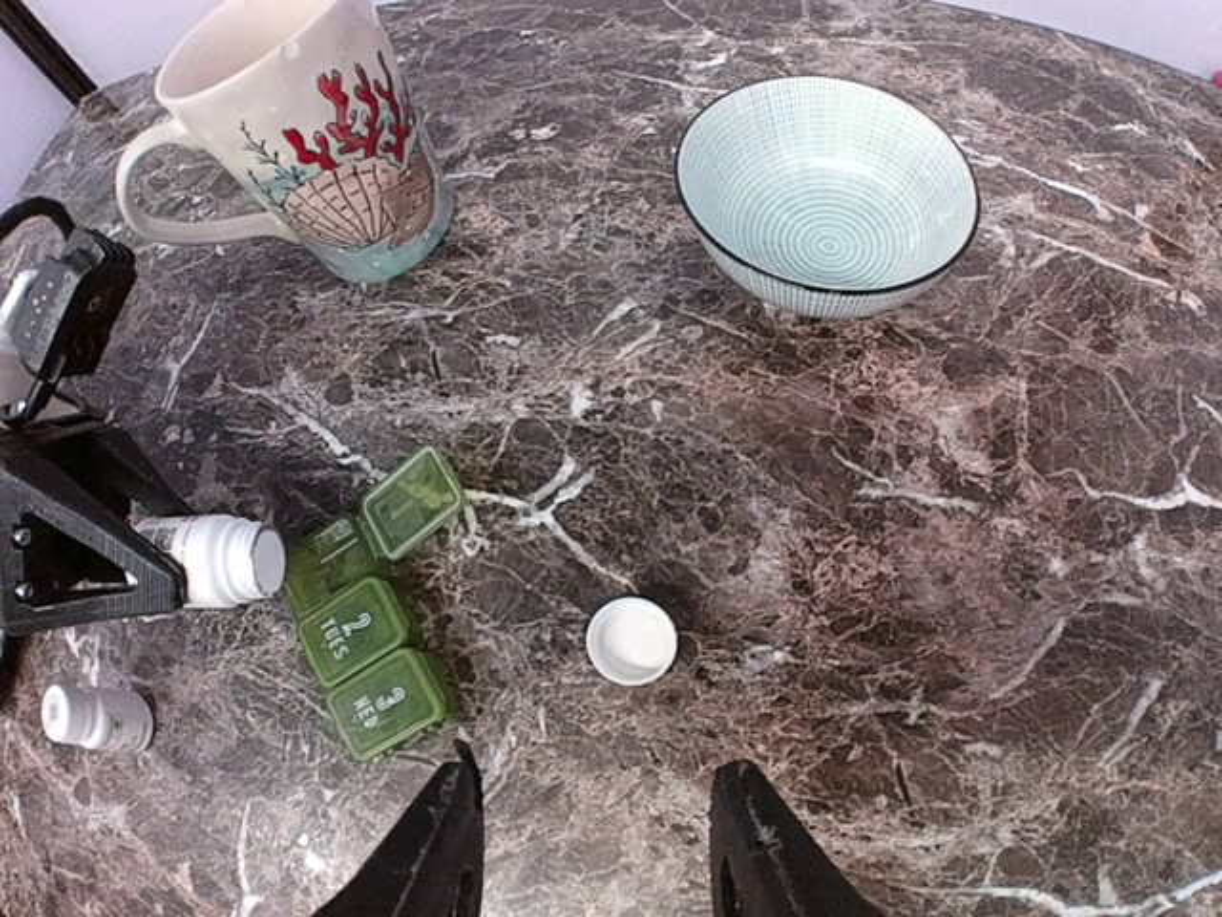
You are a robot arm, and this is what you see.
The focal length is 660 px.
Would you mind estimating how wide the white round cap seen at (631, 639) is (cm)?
About 3.1 cm.

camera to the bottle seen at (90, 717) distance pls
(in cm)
Roughly 21.1 cm from the viewpoint.

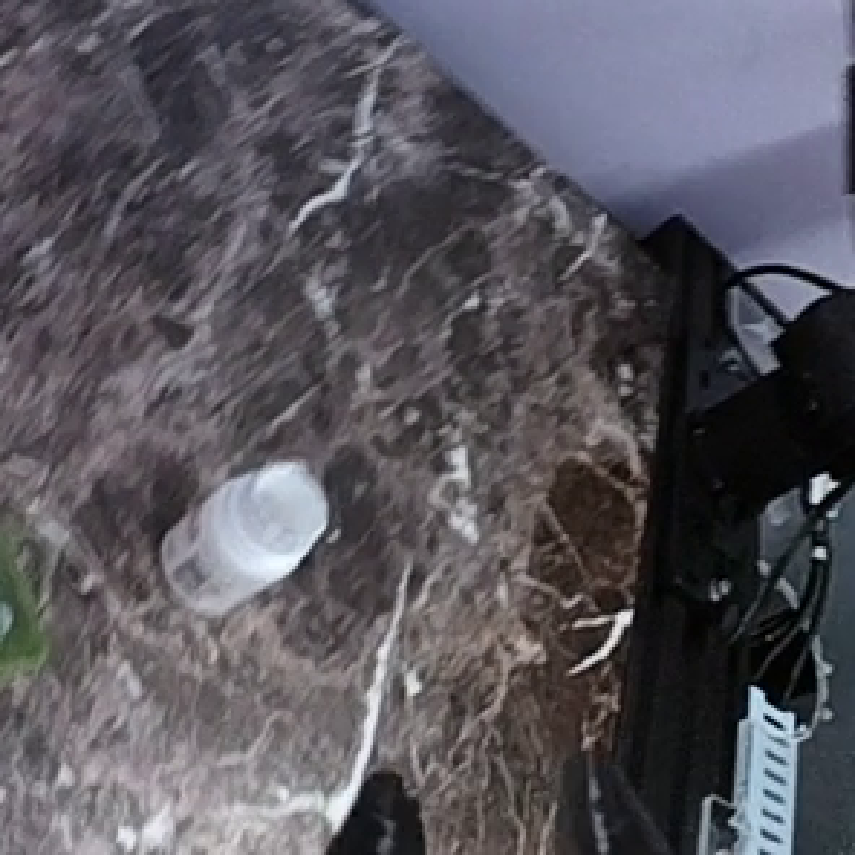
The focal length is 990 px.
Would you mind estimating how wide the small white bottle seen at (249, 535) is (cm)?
About 3.2 cm.

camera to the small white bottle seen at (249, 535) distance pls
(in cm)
Roughly 26.8 cm from the viewpoint.

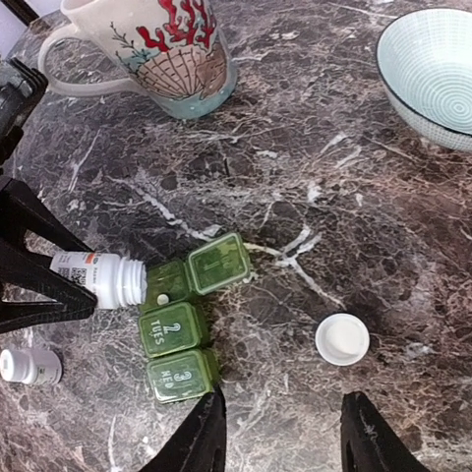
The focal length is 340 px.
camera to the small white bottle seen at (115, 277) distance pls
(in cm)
Roughly 16.9 cm from the viewpoint.

